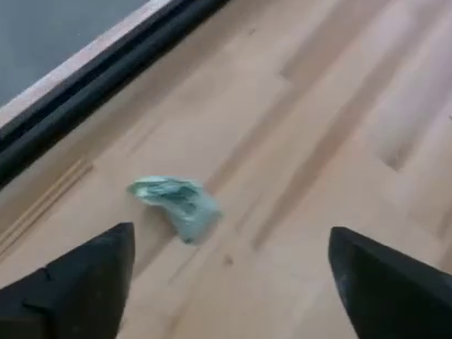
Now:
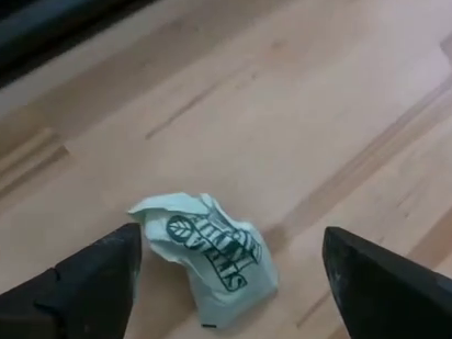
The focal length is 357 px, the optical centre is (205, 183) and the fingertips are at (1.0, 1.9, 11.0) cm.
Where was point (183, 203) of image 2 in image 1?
[155, 179]
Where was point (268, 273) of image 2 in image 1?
[213, 205]
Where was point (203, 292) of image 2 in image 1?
[177, 218]
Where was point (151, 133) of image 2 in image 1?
[133, 150]
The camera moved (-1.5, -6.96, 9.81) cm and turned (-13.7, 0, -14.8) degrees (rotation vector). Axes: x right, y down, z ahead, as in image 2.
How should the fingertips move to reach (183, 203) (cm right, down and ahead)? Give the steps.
Match in image 1: (155, 179)
Lens distortion: small
Without the rotation = (155, 179) rotated by (13.7, 0, 14.8) degrees = (167, 79)
Shift in y = 79 - 203 = -124 px
Pixels from centre = 79 - 183 = -104 px
Depth = (focal length * move down - pixels from centre * move ahead) / shift = (357 * (-6.96) - (-104) * 9.81) / (-124) = (-2484.72 - (-1020.24)) / (-124) = -1464.48 / (-124) = 11.8 cm
Right of the camera = (x - centre x) * depth / focal length = (183 - 205) * 11.8 / 357 = -0.7 cm
Down from the camera = (y - centre y) * depth / focal length = (203 - 183) * 11.8 / 357 = 0.7 cm
From the fingertips = (right, down, depth) - fingertips = (-0.7, 0.7, 11.8) - (1.0, 1.9, 11.0) = (-1.7, -1.2, 0.8) cm
If I closed now, would that point be between the fingertips? maybe
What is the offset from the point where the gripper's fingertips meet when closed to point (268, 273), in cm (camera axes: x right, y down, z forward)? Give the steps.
Match in image 1: (213, 205)
Lens distortion: small
Without the rotation = (213, 205) rotated by (13.7, 0, 14.8) degrees = (218, 121)
Shift in y = 121 - 273 = -152 px
Pixels from centre = 121 - 183 = -62 px
Depth = (focal length * move down - pixels from centre * move ahead) / shift = (357 * (-6.96) - (-62) * 9.81) / (-152) = (-2484.72 - (-608.22)) / (-152) = -1876.5 / (-152) = 12.3 cm
Right of the camera = (x - centre x) * depth / focal length = (268 - 205) * 12.3 / 357 = 2.2 cm
Down from the camera = (y - centre y) * depth / focal length = (273 - 183) * 12.3 / 357 = 3.1 cm
From the fingertips = (right, down, depth) - fingertips = (2.2, 3.1, 12.3) - (1.0, 1.9, 11.0) = (1.2, 1.2, 1.3) cm
If I closed now, would that point be between the fingertips? maybe
